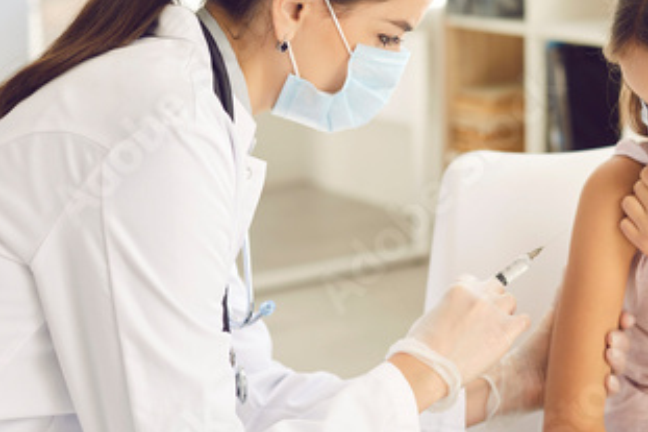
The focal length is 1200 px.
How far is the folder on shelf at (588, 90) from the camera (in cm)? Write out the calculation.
Edges: (581, 45), (581, 150)
Actual size ~ 31.0 cm
Apparent size = 150 - 45 = 105 px
Depth = focal length * actual size / apparent size = 1200 * 31.0 / 105 = 354.3 cm
